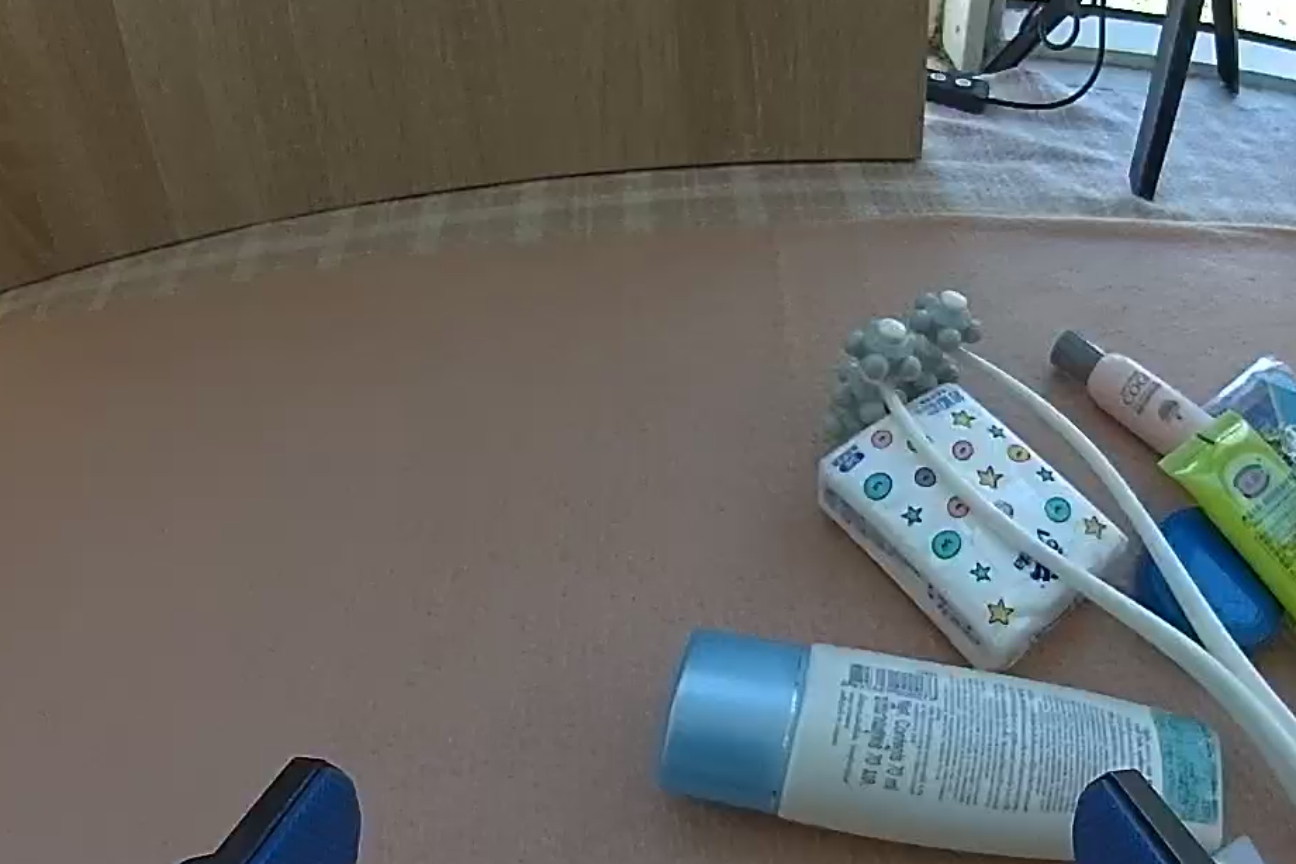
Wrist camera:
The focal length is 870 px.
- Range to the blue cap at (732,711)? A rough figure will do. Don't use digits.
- nineteen centimetres
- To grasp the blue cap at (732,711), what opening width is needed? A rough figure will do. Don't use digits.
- three centimetres
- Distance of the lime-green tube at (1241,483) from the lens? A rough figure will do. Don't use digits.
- twenty-three centimetres
